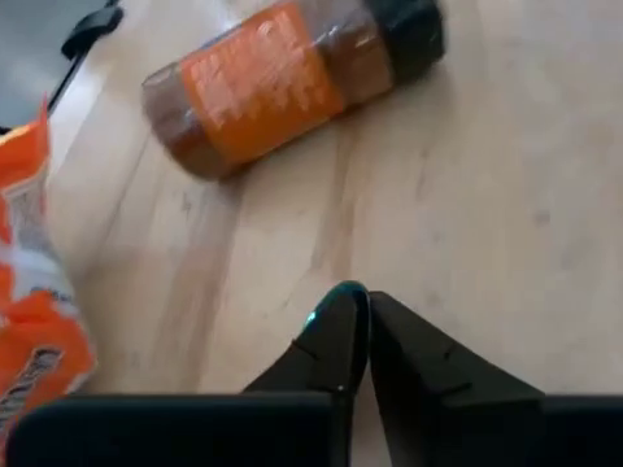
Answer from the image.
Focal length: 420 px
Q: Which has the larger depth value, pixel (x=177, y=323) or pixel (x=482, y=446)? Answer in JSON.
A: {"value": "pixel (x=177, y=323)"}
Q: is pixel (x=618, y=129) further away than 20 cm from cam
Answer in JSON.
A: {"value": false}
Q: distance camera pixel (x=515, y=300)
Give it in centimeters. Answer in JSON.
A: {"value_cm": 10.1}
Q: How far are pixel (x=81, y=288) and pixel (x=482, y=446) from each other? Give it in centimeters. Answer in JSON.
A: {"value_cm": 16.7}
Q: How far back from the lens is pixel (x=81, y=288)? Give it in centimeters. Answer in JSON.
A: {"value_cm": 16.9}
